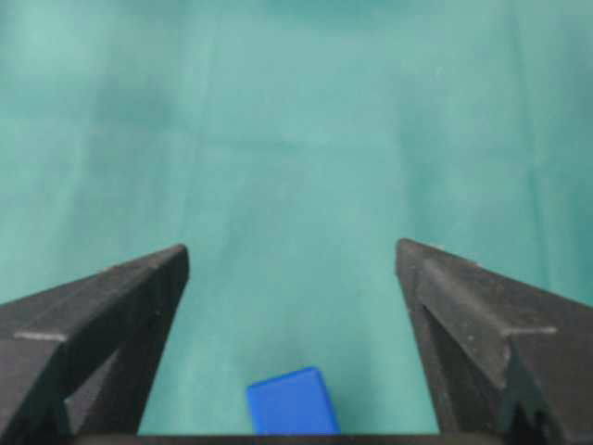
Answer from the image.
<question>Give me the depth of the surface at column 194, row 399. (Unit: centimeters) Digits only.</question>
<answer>34.8</answer>
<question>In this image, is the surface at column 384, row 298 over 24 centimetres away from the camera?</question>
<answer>yes</answer>
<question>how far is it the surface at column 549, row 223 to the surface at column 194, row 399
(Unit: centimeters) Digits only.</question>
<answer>26.2</answer>
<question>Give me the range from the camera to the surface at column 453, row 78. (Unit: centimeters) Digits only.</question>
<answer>45.4</answer>
